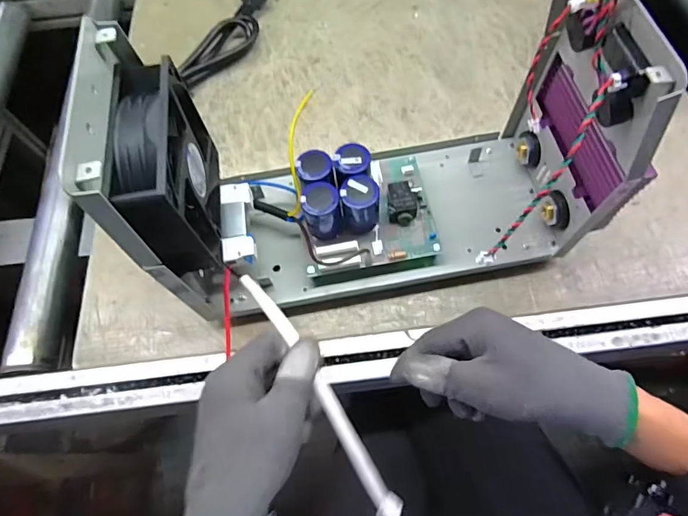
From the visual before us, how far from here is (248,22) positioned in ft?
1.90

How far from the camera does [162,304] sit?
463mm

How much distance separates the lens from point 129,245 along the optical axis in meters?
0.28

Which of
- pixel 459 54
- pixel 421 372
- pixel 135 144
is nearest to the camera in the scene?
pixel 135 144

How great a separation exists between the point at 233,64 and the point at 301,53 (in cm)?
9.3

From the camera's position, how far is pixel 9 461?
2.288ft

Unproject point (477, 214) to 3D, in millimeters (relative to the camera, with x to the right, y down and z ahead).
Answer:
(141, -48, 471)

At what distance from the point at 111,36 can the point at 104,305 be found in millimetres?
281

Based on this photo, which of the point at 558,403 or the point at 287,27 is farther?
the point at 287,27

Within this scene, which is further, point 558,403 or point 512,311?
point 512,311

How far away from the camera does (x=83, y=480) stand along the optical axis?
0.86 metres

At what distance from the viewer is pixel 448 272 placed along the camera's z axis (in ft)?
1.51

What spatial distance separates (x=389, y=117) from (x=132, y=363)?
38.3cm

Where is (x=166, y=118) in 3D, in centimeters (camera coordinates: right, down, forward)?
(-11.6, -9.2, 28.8)

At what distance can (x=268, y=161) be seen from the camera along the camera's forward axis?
519 millimetres

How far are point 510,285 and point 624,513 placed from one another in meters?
0.19

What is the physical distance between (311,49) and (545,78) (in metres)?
0.32

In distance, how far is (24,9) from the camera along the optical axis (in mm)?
698

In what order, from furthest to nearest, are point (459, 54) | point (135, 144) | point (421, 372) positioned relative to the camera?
point (459, 54)
point (421, 372)
point (135, 144)

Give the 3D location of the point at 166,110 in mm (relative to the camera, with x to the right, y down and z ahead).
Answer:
(-117, -98, 289)

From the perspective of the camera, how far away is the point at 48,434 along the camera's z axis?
837mm

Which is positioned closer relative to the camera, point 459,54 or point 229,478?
point 229,478

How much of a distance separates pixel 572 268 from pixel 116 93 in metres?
0.43
